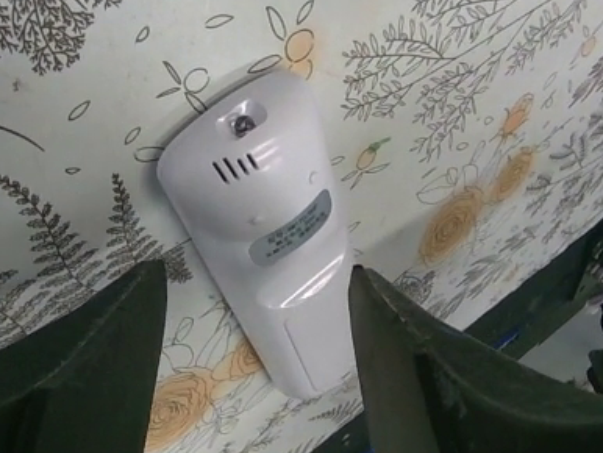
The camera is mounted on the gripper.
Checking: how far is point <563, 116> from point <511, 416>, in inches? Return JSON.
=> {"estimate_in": 10.4}
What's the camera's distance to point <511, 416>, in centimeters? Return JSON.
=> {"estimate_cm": 5.9}
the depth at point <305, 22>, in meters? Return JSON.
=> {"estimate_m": 0.156}
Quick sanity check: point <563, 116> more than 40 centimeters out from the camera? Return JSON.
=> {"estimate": false}
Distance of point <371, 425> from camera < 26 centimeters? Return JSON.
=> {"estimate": true}
